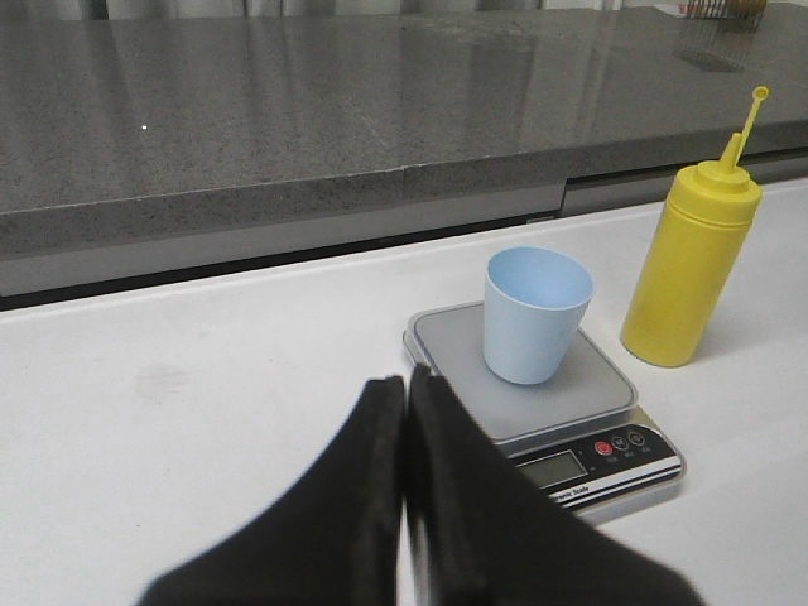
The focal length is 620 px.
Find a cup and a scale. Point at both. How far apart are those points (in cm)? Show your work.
Cup: pixel (539, 289), depth: about 46.2 cm
Scale: pixel (576, 432), depth: about 44.4 cm
Offset in the image plane: about 10.4 cm
Depth offset = 46.2 - 44.4 = 1.8 cm
Distance = sqrt(offset in the image plane^2 + depth offset^2) = sqrt(10.4^2 + 1.8^2) = 10.6 cm
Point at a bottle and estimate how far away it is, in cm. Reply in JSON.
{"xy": [713, 198], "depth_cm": 45.7}
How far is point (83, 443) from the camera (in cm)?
43.9
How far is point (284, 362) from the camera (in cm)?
51.6
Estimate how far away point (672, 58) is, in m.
1.003
